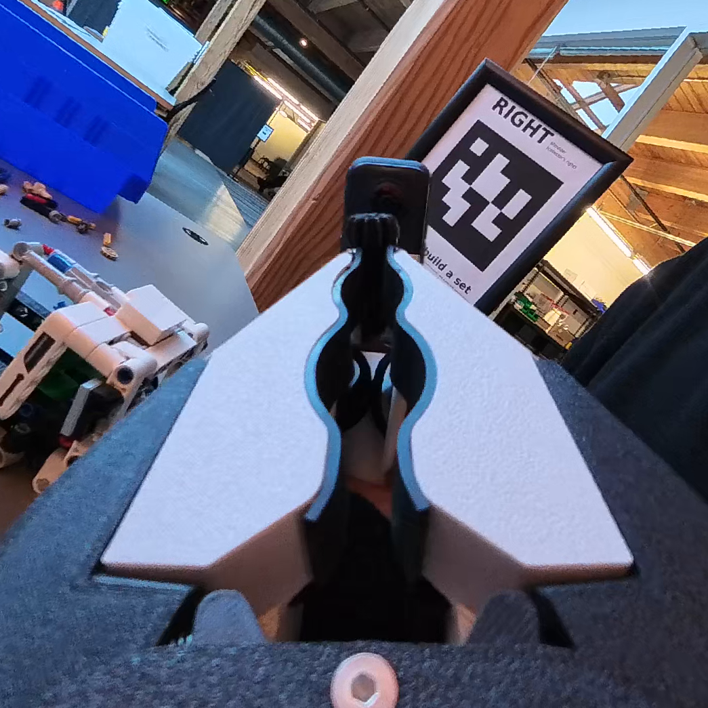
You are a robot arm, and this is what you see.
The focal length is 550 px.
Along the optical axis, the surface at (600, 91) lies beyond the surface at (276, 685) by 404.4cm.
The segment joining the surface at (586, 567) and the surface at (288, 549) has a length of 3.6cm.
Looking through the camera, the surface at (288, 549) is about 7.1cm away.
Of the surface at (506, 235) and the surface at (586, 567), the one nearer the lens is the surface at (586, 567).
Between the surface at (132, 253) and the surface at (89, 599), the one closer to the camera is the surface at (89, 599).
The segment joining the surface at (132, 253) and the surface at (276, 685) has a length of 45.5cm.
